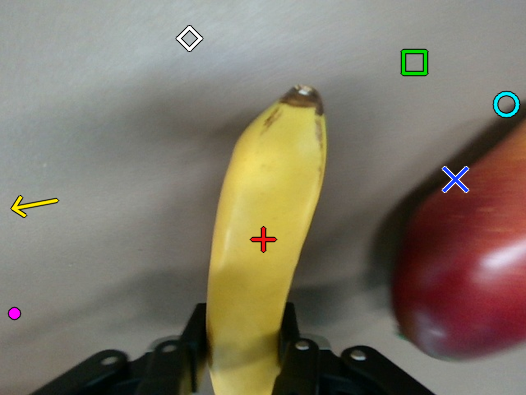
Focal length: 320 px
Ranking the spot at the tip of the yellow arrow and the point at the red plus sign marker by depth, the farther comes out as the spot at the tip of the yellow arrow.
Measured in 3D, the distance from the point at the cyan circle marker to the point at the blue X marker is 1.7 in.
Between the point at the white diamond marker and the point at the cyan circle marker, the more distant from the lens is the point at the cyan circle marker.
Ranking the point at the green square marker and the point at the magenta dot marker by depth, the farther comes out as the point at the magenta dot marker.
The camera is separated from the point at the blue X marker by 5.3 in.
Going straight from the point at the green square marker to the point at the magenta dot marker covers 8.4 in.
